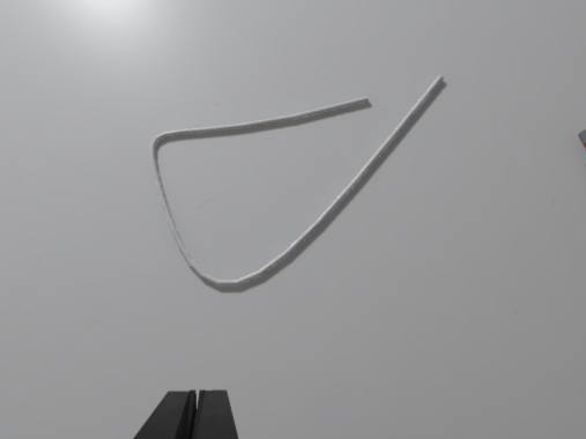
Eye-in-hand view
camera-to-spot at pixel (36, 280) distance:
0.48 m
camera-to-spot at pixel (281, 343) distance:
0.45 m
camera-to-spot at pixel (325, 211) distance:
0.48 m
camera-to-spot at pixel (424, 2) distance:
0.54 m
